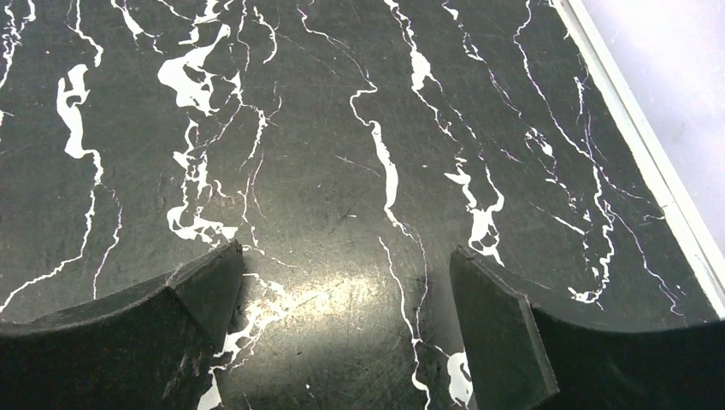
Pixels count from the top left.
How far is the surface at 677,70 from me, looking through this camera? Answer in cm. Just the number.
22.9

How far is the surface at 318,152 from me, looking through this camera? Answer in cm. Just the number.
18.5

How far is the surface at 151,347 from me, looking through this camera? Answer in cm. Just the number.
8.4

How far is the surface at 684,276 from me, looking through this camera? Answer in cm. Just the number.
19.2

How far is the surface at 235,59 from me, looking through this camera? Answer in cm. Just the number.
19.7

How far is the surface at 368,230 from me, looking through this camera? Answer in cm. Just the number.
17.5

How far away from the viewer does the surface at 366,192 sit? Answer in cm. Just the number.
18.1

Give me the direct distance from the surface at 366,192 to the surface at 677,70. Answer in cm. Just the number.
21.5

